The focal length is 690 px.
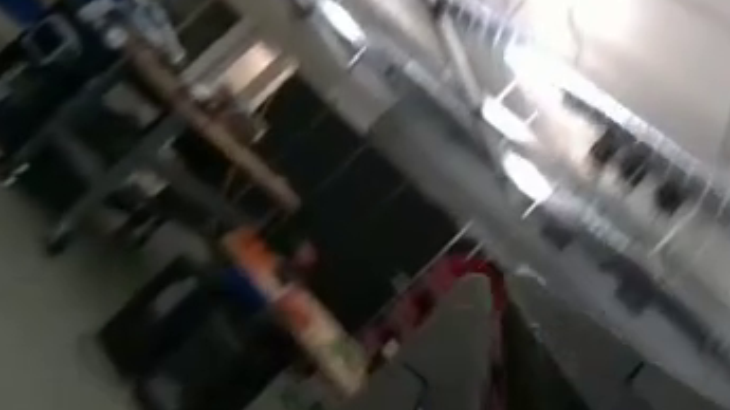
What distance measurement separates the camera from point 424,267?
470.9 centimetres

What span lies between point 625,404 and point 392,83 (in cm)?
563.2

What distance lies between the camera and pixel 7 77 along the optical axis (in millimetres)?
4077

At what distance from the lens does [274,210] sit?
4345mm

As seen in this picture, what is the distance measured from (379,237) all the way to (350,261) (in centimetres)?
28.6

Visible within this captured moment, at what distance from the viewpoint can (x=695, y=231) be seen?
4.500 meters

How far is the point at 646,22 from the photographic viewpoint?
343.8 centimetres

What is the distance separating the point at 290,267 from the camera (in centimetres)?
368.9

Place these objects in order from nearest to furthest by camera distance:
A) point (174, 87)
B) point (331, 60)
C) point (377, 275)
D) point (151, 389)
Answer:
point (151, 389) < point (174, 87) < point (377, 275) < point (331, 60)

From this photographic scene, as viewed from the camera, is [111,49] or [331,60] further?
[331,60]

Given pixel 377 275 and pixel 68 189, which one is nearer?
pixel 68 189

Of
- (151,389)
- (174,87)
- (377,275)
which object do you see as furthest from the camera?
(377,275)

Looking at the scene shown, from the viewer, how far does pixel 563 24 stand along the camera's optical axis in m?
4.021

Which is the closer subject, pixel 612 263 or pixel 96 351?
pixel 96 351

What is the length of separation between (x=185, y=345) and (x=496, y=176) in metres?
2.936

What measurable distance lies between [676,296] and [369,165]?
7.680ft

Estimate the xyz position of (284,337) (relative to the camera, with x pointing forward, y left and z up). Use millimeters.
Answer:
(3247, 360, -611)

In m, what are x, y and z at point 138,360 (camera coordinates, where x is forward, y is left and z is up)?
(3.116, 0.972, -0.676)

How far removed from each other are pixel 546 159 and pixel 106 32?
307.9cm

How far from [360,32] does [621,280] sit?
281.8 cm

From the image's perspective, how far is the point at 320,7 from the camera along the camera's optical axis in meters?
5.590

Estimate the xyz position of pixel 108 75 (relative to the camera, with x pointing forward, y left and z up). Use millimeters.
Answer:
(3911, 1389, 716)

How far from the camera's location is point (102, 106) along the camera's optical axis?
3.979m
